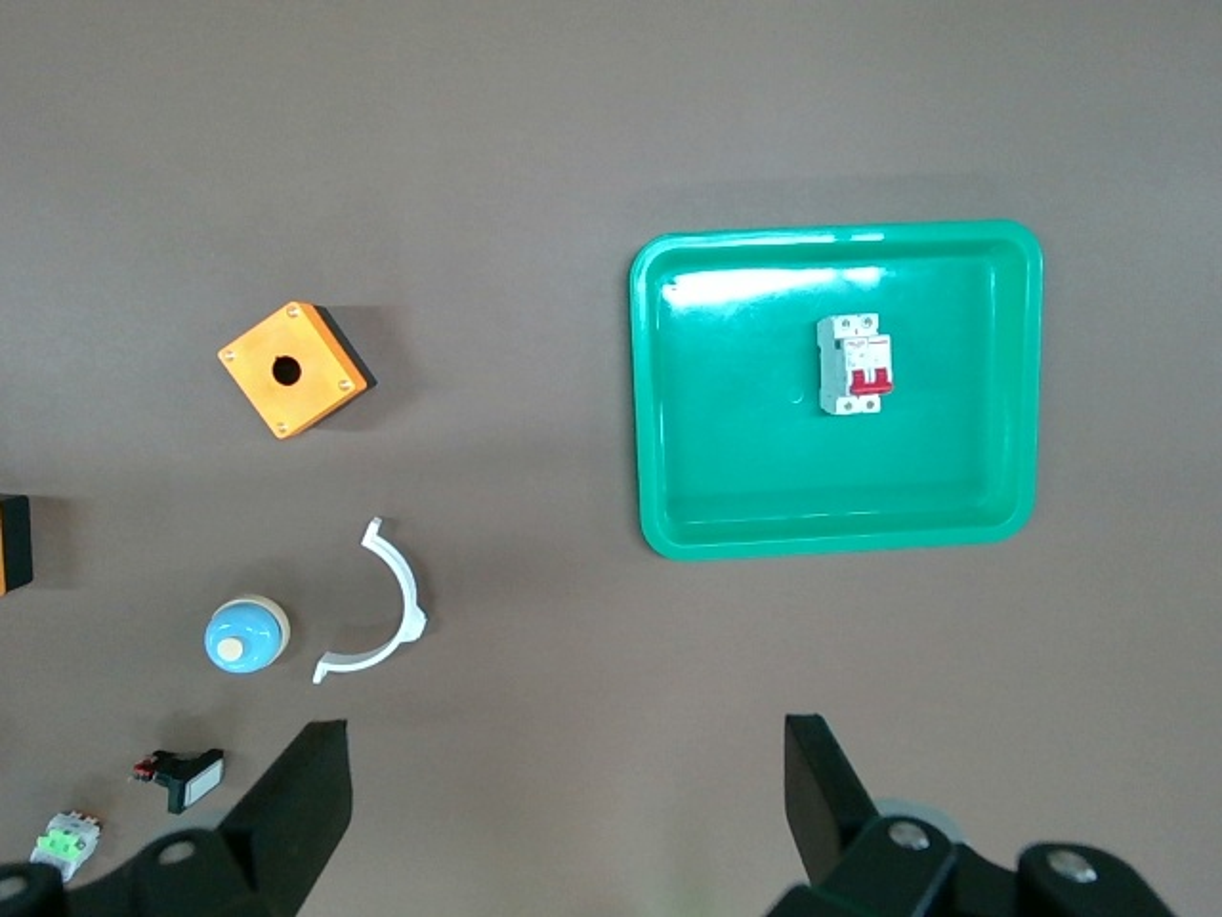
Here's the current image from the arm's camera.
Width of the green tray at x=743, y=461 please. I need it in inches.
12.9 inches
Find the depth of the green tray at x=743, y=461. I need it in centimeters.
62.7 centimeters
